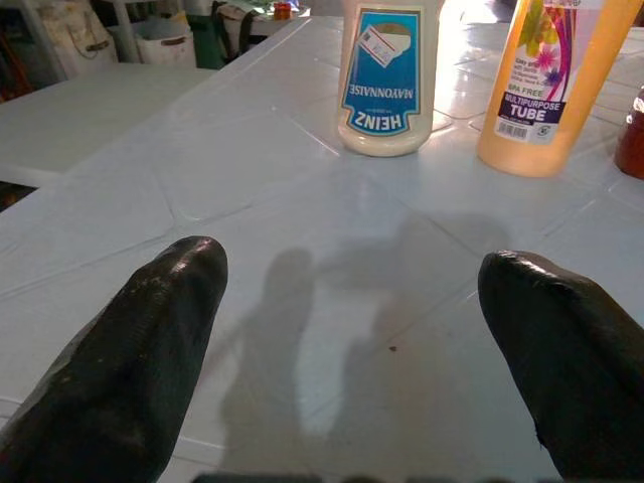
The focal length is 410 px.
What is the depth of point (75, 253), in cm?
18.7
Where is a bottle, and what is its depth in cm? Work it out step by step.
Position in the image: (565, 42)
Edges: (504, 53), (595, 97)
Size in the image = sqrt((595 - 504)^2 + (97 - 53)^2) = 101 px
Actual size: about 5.3 cm
Depth = focal length * actual size / size in the image = 410 * 5.3 / 101 = 21.5 cm
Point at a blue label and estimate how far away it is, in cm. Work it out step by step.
Position in the image: (380, 96)
Edges: (348, 71), (419, 73)
Size in the image = sqrt((419 - 348)^2 + (73 - 71)^2) = 71 px
Actual size: about 4.0 cm
Depth = focal length * actual size / size in the image = 410 * 4.0 / 71 = 23.1 cm
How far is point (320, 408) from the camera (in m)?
0.131
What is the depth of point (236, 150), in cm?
27.2
